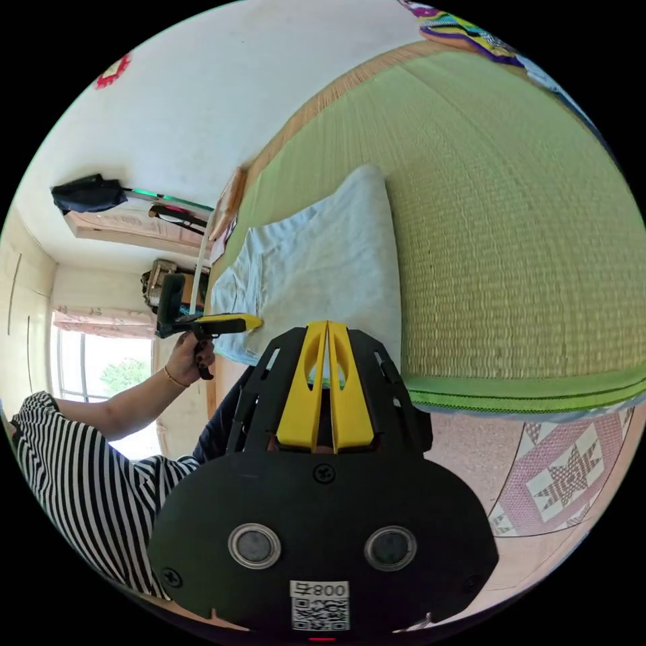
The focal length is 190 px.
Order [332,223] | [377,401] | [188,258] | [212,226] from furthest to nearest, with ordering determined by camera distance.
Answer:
[188,258] > [212,226] > [332,223] > [377,401]

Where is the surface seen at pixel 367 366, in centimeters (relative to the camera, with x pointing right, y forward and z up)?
(2.0, 8.6, -1.8)

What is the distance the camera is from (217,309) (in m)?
0.54

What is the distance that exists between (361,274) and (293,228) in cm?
17.9

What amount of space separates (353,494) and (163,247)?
217.6 cm

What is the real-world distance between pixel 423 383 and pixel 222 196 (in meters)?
1.22

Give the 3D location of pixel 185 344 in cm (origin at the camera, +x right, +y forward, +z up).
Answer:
(-23.7, 26.7, -2.8)

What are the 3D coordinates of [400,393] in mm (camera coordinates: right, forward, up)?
(33, 75, -28)

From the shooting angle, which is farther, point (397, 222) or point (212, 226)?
point (212, 226)

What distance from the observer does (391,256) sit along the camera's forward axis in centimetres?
15.9

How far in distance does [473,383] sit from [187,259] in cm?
224.5

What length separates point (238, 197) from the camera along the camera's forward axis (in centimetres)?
65.0

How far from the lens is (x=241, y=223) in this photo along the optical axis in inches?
22.95

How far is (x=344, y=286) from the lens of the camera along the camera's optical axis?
19.6cm

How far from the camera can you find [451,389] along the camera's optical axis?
0.378 feet

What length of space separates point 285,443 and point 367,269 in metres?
0.17

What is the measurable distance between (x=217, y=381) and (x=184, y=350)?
251.0cm

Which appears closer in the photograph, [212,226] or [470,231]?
[470,231]

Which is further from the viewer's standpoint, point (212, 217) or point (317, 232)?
point (212, 217)

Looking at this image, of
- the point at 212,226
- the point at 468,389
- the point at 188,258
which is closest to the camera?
the point at 468,389

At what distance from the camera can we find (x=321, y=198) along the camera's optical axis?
0.852 ft

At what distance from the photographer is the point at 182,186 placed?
27.42 inches

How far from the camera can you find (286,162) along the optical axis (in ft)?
1.27
